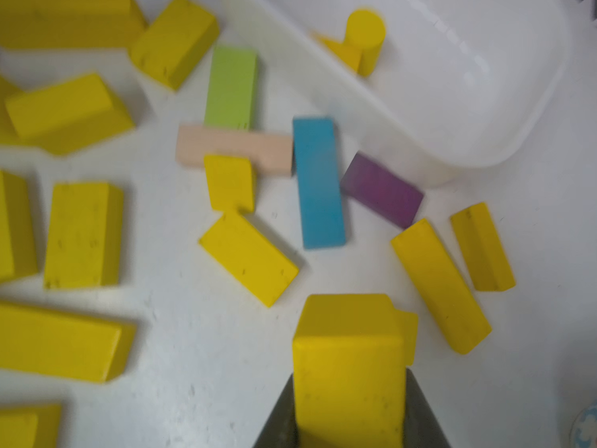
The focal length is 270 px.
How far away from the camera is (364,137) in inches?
7.58

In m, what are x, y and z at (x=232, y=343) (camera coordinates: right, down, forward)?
(-0.042, 0.074, 0.182)

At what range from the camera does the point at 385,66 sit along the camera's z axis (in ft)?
0.76

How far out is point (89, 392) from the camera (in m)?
0.17

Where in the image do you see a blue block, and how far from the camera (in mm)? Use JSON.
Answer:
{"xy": [318, 182], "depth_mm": 194}

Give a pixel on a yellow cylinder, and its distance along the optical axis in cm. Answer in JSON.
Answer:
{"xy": [365, 32], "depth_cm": 19.8}

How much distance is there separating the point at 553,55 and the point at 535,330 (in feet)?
0.65

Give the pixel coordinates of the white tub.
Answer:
(511, 119)

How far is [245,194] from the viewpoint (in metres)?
0.19

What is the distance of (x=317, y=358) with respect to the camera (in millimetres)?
67

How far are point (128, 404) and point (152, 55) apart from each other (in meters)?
0.21

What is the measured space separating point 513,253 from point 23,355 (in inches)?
13.46

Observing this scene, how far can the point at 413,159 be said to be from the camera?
0.551 feet

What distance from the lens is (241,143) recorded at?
7.77 inches

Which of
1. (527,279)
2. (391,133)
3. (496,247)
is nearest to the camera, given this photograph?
(391,133)

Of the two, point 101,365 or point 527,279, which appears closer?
point 101,365

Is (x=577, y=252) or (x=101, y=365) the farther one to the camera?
(x=577, y=252)

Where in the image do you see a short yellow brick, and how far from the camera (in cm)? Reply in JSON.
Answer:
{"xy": [346, 347], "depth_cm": 6.6}

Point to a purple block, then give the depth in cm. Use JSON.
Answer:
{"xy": [382, 190], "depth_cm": 19.5}

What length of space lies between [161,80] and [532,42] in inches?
10.94

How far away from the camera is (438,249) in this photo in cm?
18.6

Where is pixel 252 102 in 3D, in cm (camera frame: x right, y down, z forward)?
(-3.3, -8.6, 20.9)
